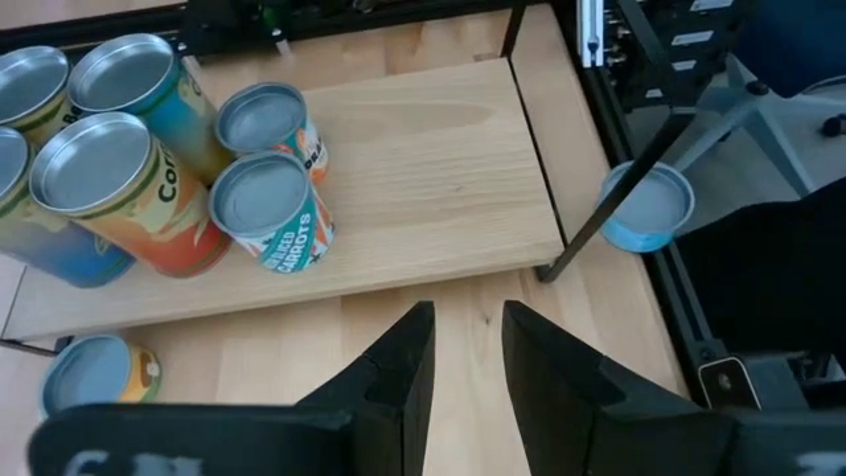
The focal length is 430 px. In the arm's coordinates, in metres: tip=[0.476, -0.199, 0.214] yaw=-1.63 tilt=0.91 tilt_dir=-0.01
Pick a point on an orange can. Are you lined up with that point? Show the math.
Orange can: pixel (110, 179)
Spot straight below the gripper: (463, 437)
Gap right in the image ≈ -0.189 m
Gap up in the image ≈ 0.112 m
Image right, in the arm's axes = (cos(yaw), sin(yaw)) = (cos(-1.63), sin(-1.63)) = (-0.059, -0.998)
Image up, in the arm's axes = (-sin(yaw), cos(yaw)) = (0.998, -0.059)
Move = gap right × image right + gap up × image up = -0.189 × (-0.059, -0.998) + 0.112 × (0.998, -0.059) = (0.123, 0.182) m
Target = tip + move = (0.476, -0.199) + (0.123, 0.182) = (0.599, -0.017) m
Distance to move = √(0.123² + 0.182²) = 0.220 m
Lined up (within 0.02 m)? 0.220 ≥ 0.02, so no
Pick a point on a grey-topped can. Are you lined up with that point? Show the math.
Grey-topped can: pixel (269, 210)
Spot straight below the gripper: (463, 437)
Gap right in the image ≈ -0.116 m
Gap up in the image ≈ 0.117 m
Image right, in the arm's axes = (cos(yaw), sin(yaw)) = (cos(-1.63), sin(-1.63)) = (-0.059, -0.998)
Image up, in the arm's axes = (-sin(yaw), cos(yaw)) = (0.998, -0.059)
Move = gap right × image right + gap up × image up = -0.116 × (-0.059, -0.998) + 0.117 × (0.998, -0.059) = (0.124, 0.109) m
Target = tip + move = (0.476, -0.199) + (0.124, 0.109) = (0.600, -0.090) m
Distance to move = √(0.124² + 0.109²) = 0.165 m
Lined up (within 0.02 m)? 0.165 ≥ 0.02, so no
